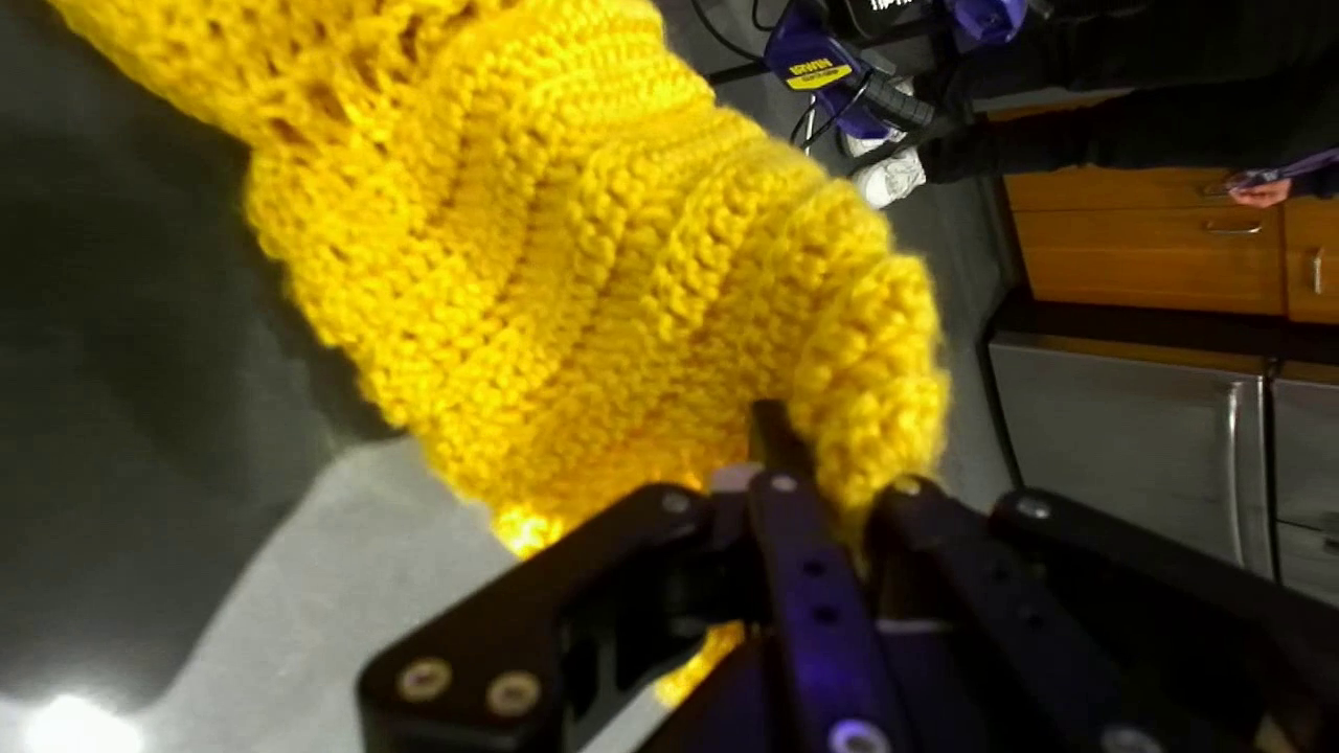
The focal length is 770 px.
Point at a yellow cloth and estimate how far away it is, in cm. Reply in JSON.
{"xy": [588, 270], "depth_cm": 16.8}
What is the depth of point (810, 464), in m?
0.140
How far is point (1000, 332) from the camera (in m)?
2.335
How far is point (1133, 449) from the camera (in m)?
2.280
